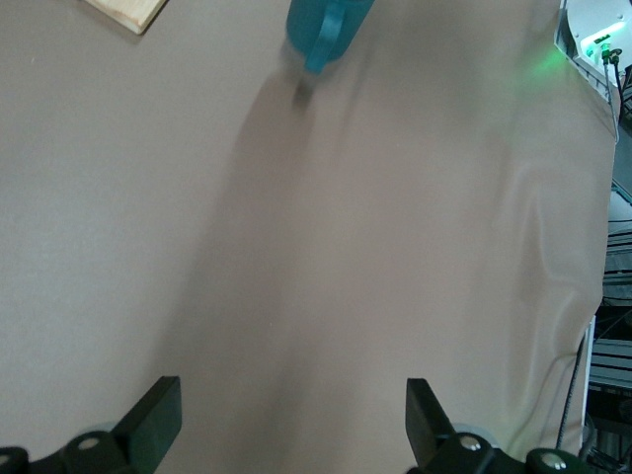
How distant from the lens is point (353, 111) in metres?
0.53

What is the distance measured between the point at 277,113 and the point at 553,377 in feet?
2.07

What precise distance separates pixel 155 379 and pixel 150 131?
25.5 centimetres

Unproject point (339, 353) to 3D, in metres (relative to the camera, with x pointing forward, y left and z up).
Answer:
(0.472, -0.025, -0.138)

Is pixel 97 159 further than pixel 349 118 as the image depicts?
No

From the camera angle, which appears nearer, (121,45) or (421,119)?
(121,45)

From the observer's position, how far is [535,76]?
76.1 cm

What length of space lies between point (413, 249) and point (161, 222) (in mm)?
337

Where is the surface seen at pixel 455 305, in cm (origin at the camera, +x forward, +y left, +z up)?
(57.3, -20.5, -9.7)

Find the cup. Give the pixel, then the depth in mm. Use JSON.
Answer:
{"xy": [326, 25], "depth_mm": 384}

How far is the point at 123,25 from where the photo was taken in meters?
0.40

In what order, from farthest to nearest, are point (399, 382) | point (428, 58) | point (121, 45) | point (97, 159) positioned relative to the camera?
point (428, 58), point (399, 382), point (121, 45), point (97, 159)

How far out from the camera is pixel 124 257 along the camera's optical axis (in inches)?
14.83

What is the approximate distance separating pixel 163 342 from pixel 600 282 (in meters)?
0.82

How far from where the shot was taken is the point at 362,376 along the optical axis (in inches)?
19.02

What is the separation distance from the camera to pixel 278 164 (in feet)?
1.54

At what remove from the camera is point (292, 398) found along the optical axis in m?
0.44

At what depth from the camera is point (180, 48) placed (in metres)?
0.43
